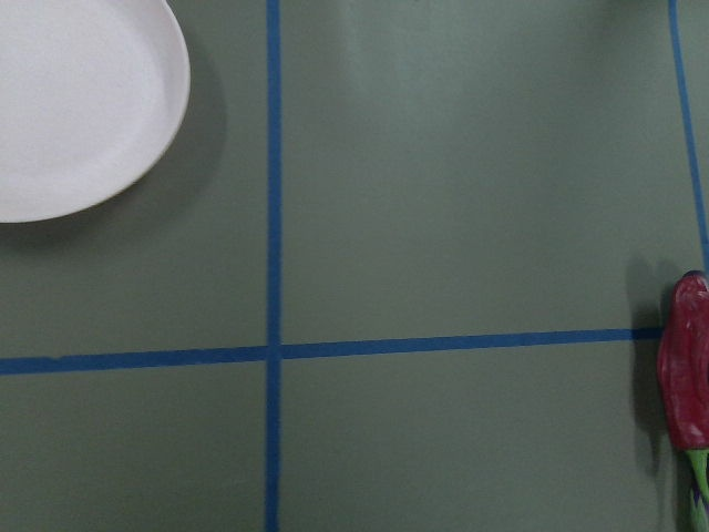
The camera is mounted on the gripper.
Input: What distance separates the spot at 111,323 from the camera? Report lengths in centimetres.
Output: Around 32.4 cm.
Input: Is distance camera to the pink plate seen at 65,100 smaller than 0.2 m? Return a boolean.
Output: False
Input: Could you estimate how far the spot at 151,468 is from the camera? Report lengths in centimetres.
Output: Around 31.8 cm.
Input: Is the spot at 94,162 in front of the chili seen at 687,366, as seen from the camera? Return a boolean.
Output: True
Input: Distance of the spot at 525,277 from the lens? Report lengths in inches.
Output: Around 16.2 in.
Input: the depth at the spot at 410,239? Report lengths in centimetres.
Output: Around 38.9 cm.
